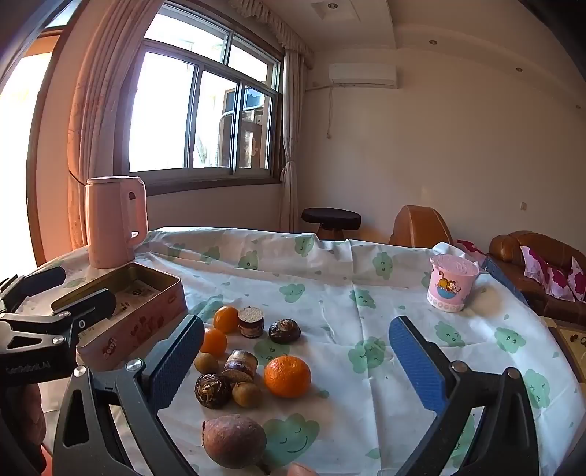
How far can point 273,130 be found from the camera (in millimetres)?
2175

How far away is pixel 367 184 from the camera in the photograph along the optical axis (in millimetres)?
2336

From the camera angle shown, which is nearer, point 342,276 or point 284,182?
point 342,276

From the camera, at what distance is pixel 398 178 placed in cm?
216.8

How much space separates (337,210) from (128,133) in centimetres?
205.6

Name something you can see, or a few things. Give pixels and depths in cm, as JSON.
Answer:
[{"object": "mandarin", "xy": [288, 375], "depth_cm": 18.3}, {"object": "cloth-covered worktop", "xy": [366, 293], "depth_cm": 39.9}, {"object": "brown-purple fruit", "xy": [234, 441], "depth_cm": 10.6}]

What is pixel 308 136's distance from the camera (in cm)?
244.6

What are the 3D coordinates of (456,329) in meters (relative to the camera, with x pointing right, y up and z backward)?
(0.265, -0.127, -0.284)

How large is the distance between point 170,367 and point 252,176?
2185mm

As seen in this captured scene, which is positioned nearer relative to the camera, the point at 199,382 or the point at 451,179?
the point at 199,382

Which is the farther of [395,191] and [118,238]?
[395,191]

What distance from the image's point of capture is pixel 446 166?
6.177ft

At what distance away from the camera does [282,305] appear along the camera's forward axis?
13.86 inches

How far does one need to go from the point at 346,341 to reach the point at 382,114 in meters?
2.569

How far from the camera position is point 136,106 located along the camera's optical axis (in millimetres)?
889

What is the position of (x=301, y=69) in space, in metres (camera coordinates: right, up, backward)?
(0.070, 2.158, -2.001)

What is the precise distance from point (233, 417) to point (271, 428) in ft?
0.160

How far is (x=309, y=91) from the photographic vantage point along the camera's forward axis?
2.262 m
